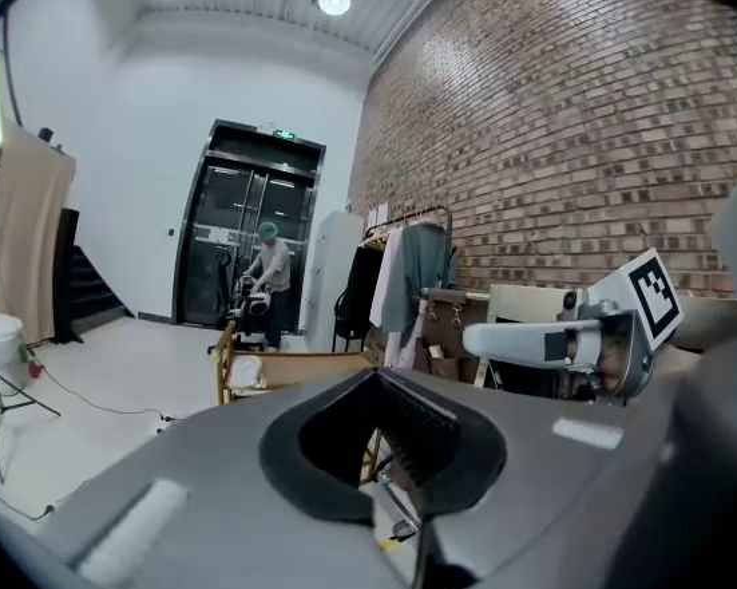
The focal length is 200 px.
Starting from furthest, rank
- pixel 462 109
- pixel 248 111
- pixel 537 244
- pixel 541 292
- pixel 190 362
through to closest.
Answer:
pixel 248 111 > pixel 190 362 > pixel 462 109 > pixel 537 244 > pixel 541 292

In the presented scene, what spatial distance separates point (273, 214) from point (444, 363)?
10.790ft

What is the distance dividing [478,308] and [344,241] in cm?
205.1

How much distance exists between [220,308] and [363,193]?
7.441ft

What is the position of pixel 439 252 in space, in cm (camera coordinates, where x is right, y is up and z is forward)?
(38.4, 22.5, 103.9)

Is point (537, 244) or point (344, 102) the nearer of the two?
point (537, 244)

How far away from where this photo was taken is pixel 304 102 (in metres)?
2.561

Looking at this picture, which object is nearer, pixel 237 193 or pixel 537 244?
pixel 537 244

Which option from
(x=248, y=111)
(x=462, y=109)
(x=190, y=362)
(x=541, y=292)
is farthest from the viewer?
(x=248, y=111)

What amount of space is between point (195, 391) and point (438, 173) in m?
2.624

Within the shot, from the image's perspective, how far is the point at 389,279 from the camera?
940 mm

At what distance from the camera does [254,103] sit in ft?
7.266

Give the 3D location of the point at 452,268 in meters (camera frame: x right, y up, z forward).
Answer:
(0.487, 0.145, 1.105)

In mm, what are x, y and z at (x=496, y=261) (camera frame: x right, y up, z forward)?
(662, 159, 926)

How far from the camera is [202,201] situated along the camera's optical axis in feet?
7.786

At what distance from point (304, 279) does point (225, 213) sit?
1625mm

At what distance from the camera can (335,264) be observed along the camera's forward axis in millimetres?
2344

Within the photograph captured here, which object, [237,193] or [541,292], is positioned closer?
[541,292]

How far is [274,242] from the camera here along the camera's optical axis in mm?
2197

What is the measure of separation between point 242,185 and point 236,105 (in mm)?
1431

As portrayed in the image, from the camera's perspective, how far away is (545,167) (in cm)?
65.7

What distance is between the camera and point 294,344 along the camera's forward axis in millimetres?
2714

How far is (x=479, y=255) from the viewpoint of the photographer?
3.354ft
